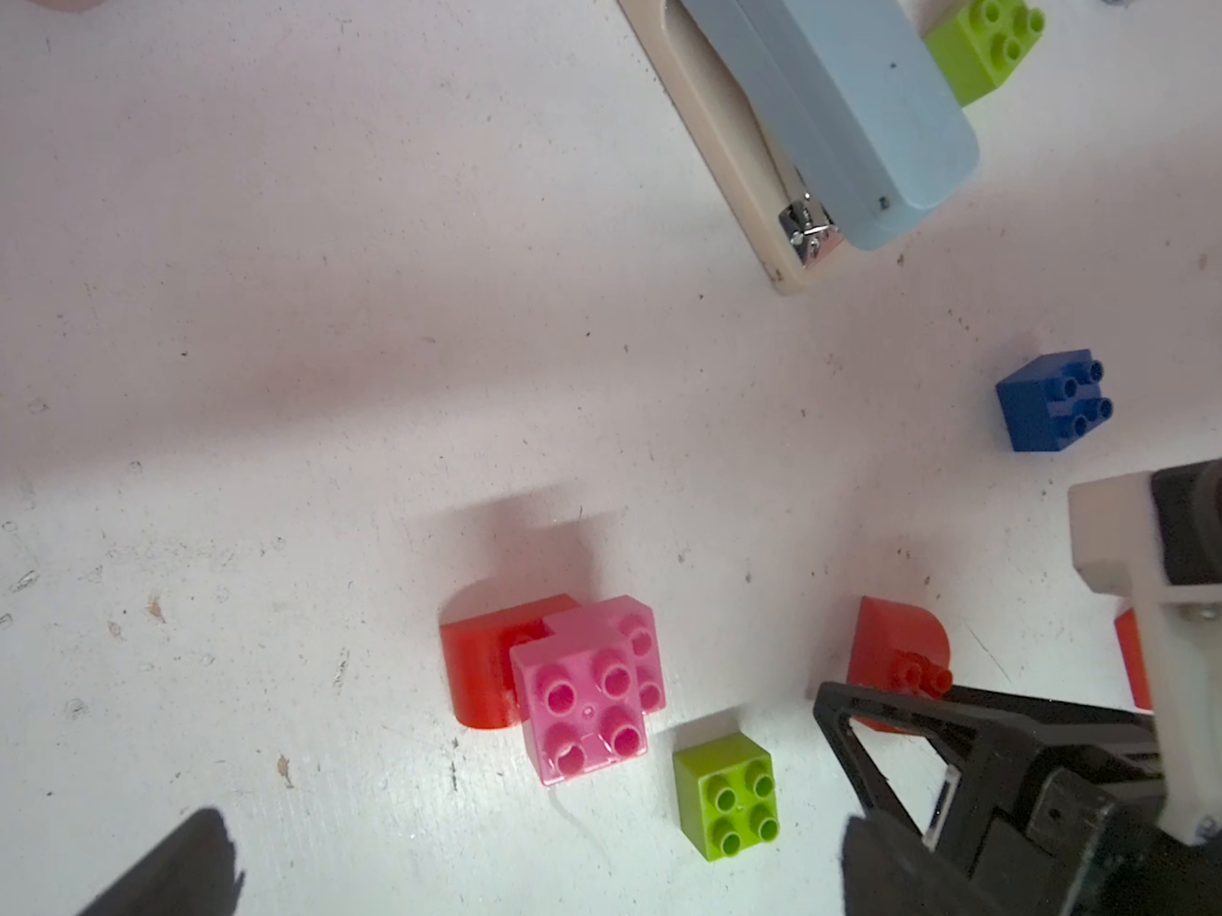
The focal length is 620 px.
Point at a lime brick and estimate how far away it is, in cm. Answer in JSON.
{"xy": [722, 769], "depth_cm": 22.7}
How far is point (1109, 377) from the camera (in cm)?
29.4
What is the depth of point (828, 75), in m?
0.176
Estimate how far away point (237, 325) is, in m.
0.191
